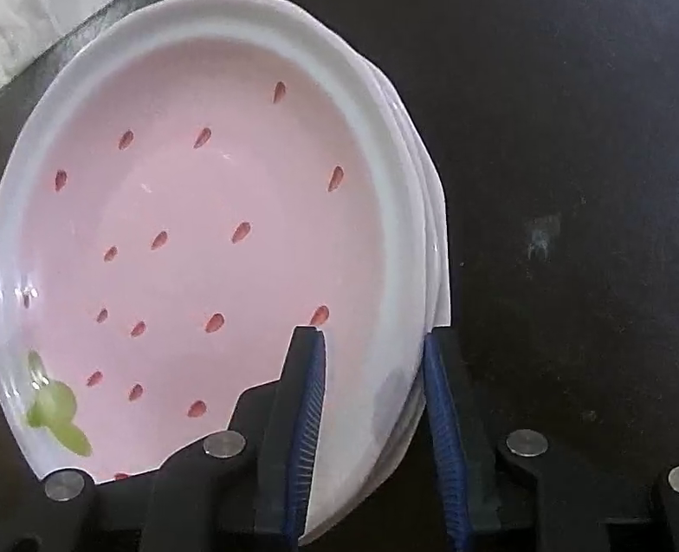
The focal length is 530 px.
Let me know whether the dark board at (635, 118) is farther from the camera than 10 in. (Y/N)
N
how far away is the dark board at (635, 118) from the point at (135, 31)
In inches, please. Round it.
7 in
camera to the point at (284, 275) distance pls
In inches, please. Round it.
7 in
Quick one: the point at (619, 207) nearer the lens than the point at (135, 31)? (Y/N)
Y
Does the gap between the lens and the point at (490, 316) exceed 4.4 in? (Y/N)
Y
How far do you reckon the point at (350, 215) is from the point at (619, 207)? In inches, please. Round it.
3 in
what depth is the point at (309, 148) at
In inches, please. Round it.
7 in
